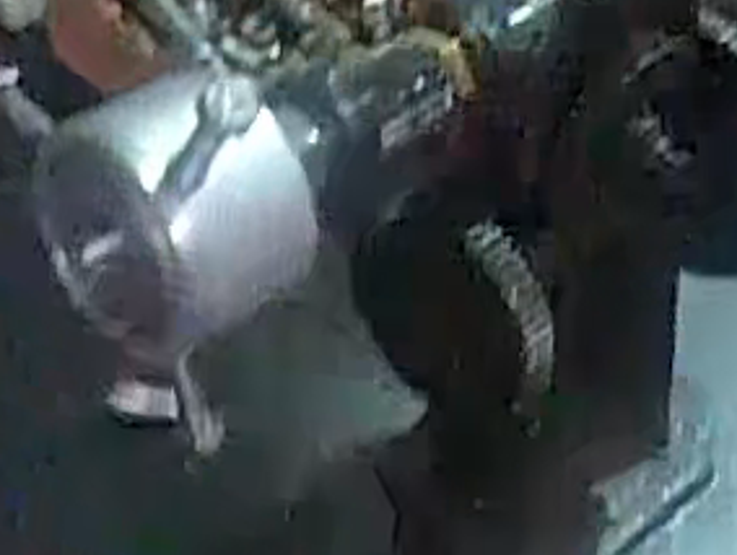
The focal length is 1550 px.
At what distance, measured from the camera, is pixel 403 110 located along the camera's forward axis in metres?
0.313

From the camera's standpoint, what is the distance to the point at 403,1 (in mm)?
598

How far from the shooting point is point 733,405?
48.9 centimetres

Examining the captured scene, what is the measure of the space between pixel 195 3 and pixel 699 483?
27.0 centimetres

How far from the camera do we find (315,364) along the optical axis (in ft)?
1.342

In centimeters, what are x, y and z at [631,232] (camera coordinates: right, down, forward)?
(6.9, -1.2, 40.4)

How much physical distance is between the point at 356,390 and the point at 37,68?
0.819ft

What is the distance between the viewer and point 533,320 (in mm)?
357

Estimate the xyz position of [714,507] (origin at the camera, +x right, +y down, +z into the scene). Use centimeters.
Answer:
(10.2, 6.7, 45.7)

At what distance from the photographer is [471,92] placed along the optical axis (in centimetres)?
32.8

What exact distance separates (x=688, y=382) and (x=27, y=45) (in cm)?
29.0

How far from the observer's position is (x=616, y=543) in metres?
0.439

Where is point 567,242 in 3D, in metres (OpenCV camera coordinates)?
(0.052, -0.009, 0.402)

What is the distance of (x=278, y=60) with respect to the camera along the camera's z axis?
60.1cm

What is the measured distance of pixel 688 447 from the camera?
473 mm
